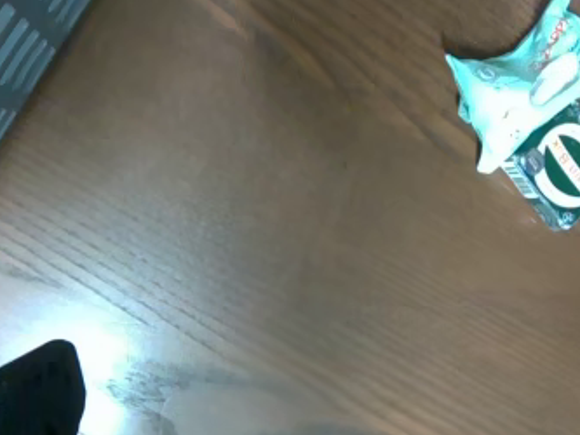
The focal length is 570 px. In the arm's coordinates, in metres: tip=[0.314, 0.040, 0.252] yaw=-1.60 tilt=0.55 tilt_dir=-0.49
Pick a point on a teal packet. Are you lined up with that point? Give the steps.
Teal packet: pixel (565, 167)
Going straight down, the gripper lands at: (236, 242)
Error right in the image ≈ 0.212 m
Error up in the image ≈ 0.049 m
Image right, in the arm's axes = (cos(yaw), sin(yaw)) = (cos(-1.60), sin(-1.60)) = (-0.029, -1.000)
Image up, in the arm's axes = (-sin(yaw), cos(yaw)) = (1.000, -0.029)
Move = error right × image right + error up × image up = 0.212 × (-0.029, -1.000) + 0.049 × (1.000, -0.029) = (0.043, -0.213) m
New position = tip + move = (0.314, 0.040) + (0.043, -0.213) = (0.357, -0.173) m
Length of the move = √(0.043² + (-0.213)²) = 0.217 m
Lined up (within 0.02 m)? 0.217 ≥ 0.02, so no
